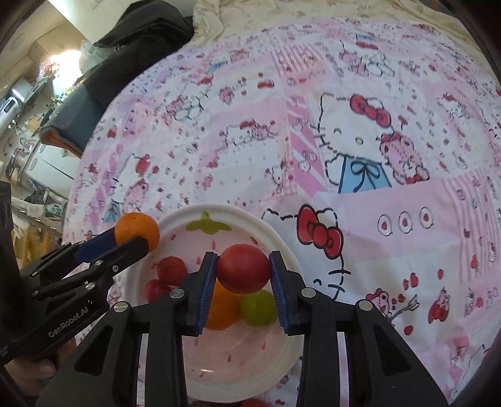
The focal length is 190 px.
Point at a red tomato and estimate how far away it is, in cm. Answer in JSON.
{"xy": [243, 267], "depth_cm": 10.3}
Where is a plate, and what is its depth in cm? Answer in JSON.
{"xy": [245, 373], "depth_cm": 12.5}
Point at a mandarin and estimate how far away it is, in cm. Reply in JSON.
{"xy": [136, 230], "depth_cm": 14.6}
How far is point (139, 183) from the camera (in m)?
0.248
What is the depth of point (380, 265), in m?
0.117
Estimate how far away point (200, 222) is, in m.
0.193
